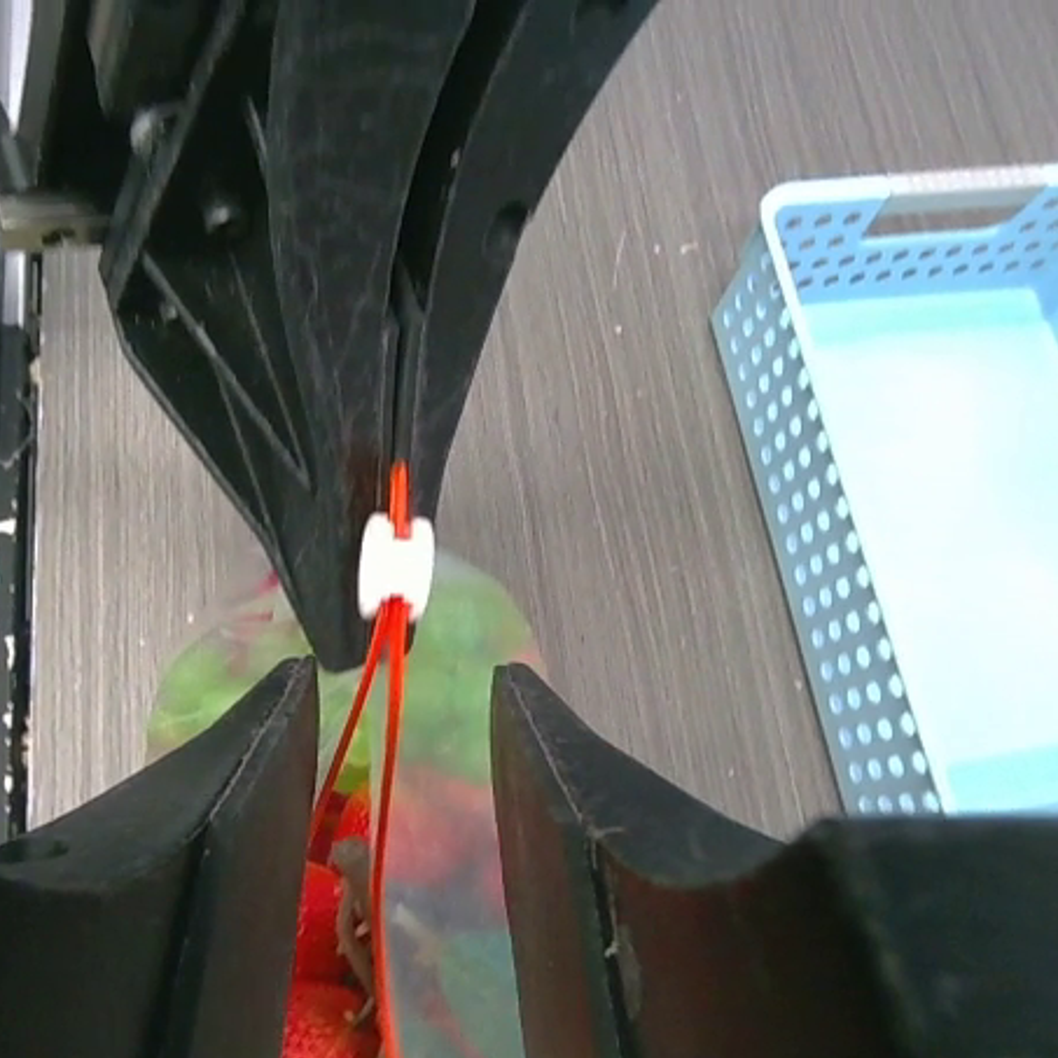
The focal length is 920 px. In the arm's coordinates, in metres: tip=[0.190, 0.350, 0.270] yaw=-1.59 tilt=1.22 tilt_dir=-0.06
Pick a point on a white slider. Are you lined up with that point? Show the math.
White slider: at (393, 561)
Where the gripper would land if lowered vertically: (334, 812)
Offset right in the picture ≈ -0.001 m
Offset up in the picture ≈ 0.018 m
Picture right, in the arm's axes = (cos(yaw), sin(yaw)) = (cos(-1.59), sin(-1.59)) = (-0.019, -1.000)
Picture up, in the arm's axes = (-sin(yaw), cos(yaw)) = (1.000, -0.019)
Move = offset right * picture right + offset up * picture up = -0.001 * (-0.019, -1.000) + 0.018 * (1.000, -0.019) = (0.018, 0.001) m
New position = tip + move = (0.190, 0.350) + (0.018, 0.001) = (0.208, 0.351) m
Length of the move = sqrt(0.018^2 + 0.001^2) = 0.018 m
Lined up (within 0.02 m)? 0.018 < 0.02, so yes
